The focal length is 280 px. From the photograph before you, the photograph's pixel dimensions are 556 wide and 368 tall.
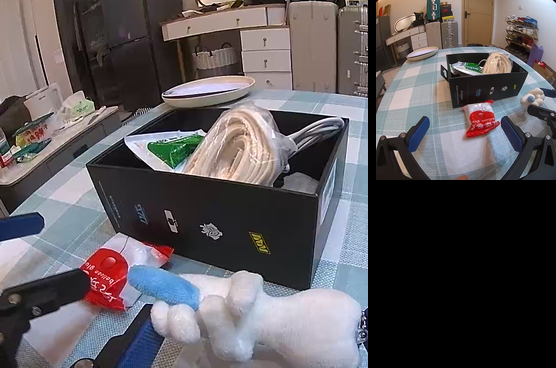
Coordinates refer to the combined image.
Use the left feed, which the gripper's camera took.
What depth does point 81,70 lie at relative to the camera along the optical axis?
280.3 cm

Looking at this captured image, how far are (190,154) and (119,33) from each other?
245.2 cm

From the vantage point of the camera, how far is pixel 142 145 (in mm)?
230

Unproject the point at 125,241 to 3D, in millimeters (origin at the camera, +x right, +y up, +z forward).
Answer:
(-45, -41, 206)

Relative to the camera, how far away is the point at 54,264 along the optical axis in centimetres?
24.4

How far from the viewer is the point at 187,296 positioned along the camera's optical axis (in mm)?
107

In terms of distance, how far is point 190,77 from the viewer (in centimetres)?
233.5

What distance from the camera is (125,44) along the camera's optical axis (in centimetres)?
221.0

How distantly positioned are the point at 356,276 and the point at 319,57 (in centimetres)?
179.0

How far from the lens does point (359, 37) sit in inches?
50.65

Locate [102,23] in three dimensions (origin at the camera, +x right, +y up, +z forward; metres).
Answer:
(-0.874, 1.533, 2.300)

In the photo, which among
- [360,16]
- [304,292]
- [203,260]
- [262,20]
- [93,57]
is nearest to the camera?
[304,292]

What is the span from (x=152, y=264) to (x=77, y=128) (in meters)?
1.045

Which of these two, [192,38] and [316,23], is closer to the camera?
[316,23]

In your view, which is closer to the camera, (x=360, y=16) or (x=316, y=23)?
(x=360, y=16)

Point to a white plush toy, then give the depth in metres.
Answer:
(273, 321), 0.091 metres

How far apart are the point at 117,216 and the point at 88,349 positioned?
11.0 centimetres

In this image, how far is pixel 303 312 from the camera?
89 millimetres
